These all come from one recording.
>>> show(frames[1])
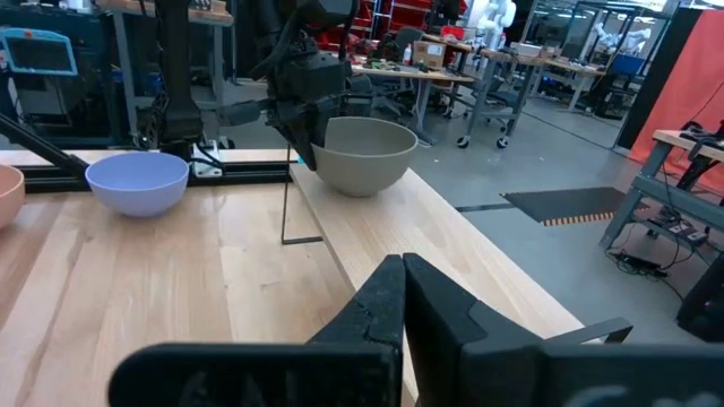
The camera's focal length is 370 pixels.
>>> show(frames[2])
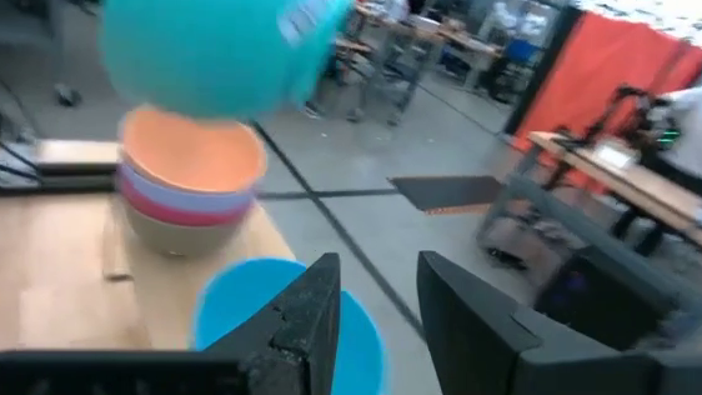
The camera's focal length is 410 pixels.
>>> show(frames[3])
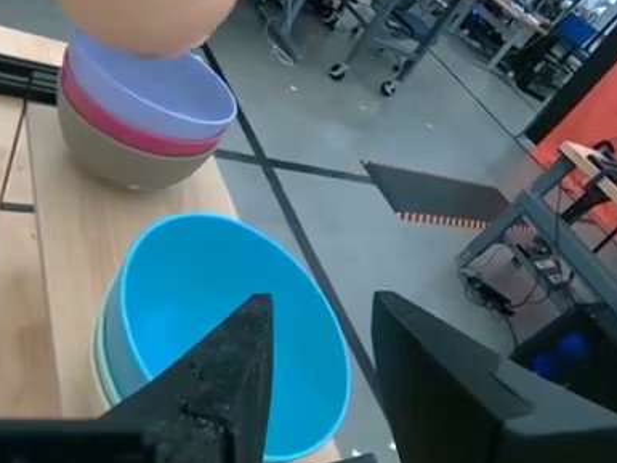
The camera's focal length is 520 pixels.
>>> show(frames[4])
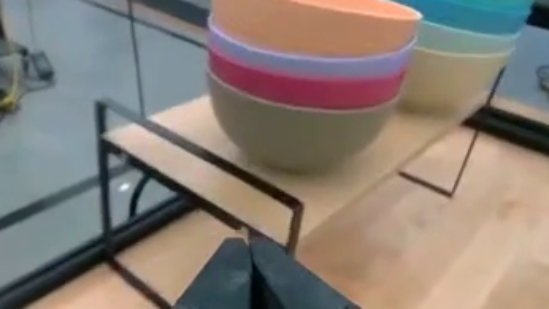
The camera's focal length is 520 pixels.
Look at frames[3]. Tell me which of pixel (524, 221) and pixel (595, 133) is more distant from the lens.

pixel (595, 133)

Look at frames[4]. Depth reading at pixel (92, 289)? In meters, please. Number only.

0.47

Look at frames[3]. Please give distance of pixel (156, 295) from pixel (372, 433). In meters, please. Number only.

1.60

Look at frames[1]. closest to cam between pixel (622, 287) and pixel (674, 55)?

pixel (622, 287)

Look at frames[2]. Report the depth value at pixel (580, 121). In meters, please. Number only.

4.71

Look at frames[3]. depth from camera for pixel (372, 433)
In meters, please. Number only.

1.76

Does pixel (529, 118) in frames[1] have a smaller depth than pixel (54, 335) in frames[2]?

no

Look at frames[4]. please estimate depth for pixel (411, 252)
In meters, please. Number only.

0.59

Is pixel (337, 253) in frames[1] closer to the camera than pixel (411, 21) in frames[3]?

yes

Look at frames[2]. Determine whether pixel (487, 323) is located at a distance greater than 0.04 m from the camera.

yes

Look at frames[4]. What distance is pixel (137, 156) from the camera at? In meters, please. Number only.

0.42

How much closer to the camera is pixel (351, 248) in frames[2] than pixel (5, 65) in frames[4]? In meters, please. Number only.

0.45

